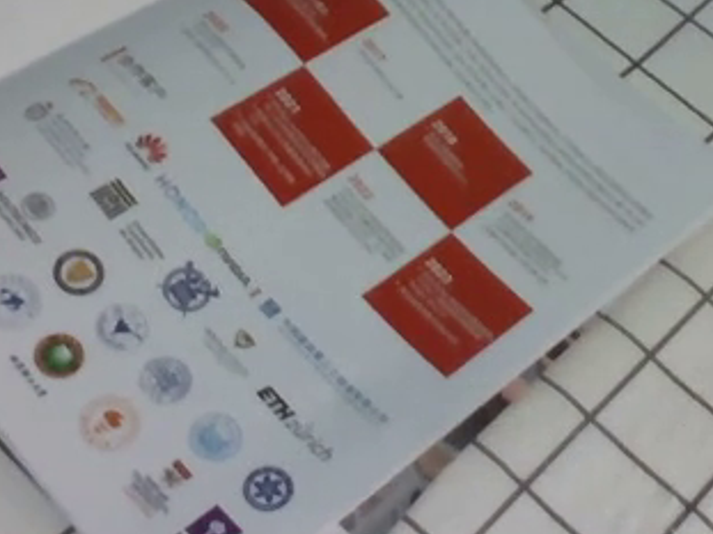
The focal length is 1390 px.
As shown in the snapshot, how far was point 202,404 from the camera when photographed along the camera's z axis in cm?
47.6

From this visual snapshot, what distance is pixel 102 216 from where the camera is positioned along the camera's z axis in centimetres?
49.9

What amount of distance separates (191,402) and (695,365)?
19.3 cm

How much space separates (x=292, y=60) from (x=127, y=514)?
0.195 meters

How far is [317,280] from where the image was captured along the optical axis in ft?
1.665

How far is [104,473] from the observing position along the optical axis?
458 millimetres

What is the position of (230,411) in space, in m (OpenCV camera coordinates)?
(-0.043, 0.049, 0.477)

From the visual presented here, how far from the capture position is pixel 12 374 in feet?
1.529

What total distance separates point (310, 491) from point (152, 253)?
10.2 centimetres

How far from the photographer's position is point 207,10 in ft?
1.831

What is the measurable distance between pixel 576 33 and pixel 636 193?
0.290 feet

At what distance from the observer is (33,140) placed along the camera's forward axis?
0.509 metres

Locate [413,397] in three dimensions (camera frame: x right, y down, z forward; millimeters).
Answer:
(20, 46, 492)

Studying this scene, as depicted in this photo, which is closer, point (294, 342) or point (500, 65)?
point (294, 342)

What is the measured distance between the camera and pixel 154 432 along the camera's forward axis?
46.8 centimetres

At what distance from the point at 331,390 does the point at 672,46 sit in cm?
24.1

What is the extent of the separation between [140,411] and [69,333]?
1.43 inches

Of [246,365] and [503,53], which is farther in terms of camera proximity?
[503,53]

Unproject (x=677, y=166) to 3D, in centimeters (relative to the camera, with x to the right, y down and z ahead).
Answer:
(13.4, -4.2, 57.3)

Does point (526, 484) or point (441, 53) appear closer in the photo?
point (526, 484)

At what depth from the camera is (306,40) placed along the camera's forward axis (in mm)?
561
